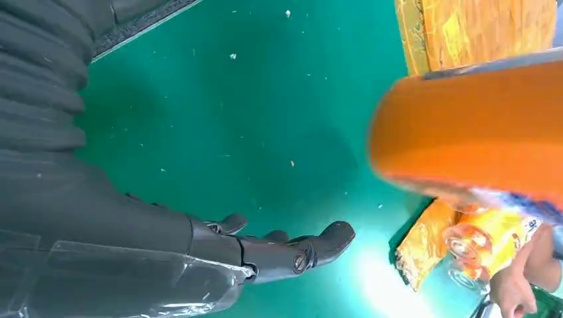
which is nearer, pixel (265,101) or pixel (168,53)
Pixel (168,53).
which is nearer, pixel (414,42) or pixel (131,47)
Pixel (131,47).
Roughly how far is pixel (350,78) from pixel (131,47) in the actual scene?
183 mm.
